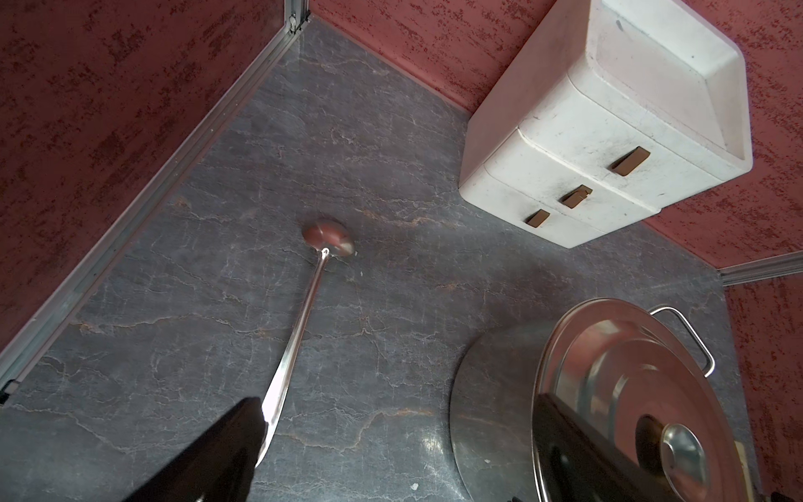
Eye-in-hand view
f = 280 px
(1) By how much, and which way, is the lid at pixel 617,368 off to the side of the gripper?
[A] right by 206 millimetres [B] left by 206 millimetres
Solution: [A]
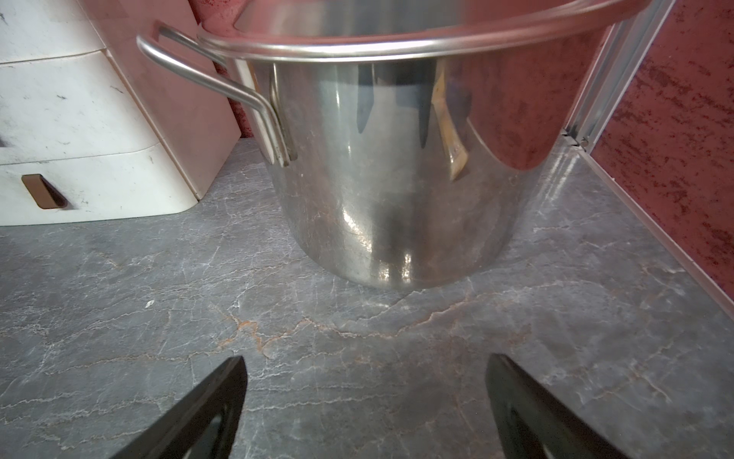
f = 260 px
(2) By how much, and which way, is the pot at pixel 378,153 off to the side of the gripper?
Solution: Right by 7 millimetres.
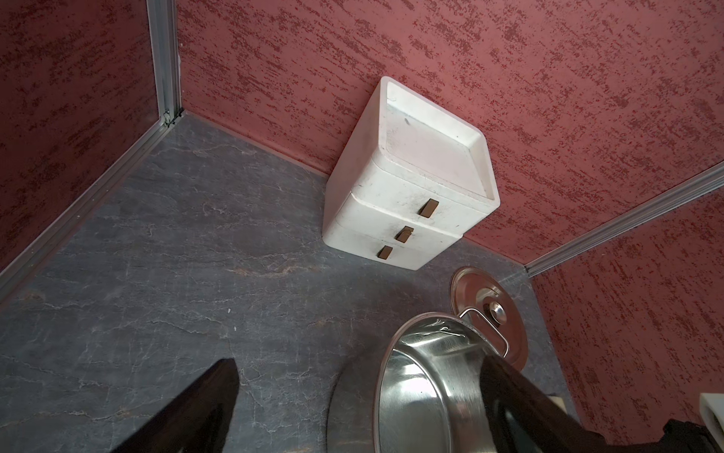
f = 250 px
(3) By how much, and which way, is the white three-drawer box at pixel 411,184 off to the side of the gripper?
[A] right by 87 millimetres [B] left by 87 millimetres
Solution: [A]
